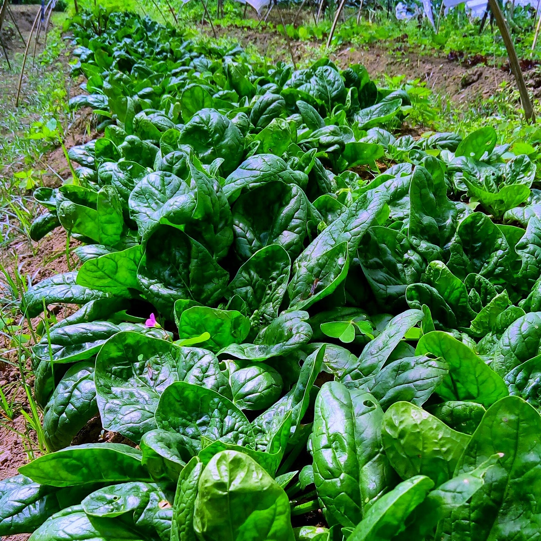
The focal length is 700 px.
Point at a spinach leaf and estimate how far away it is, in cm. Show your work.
Pixel: (348, 452)
Opposite edges: (343, 385), (353, 526)
Size in the image = sqrt((353 - 343)**2 + (526 - 385)**2) = 141 px
Real size ~ 14.0 cm
Depth = focal length * real size / size in the image = 700 * 14.0 / 141 = 69.5 cm
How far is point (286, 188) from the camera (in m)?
0.859
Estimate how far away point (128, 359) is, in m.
0.760
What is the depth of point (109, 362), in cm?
75.6
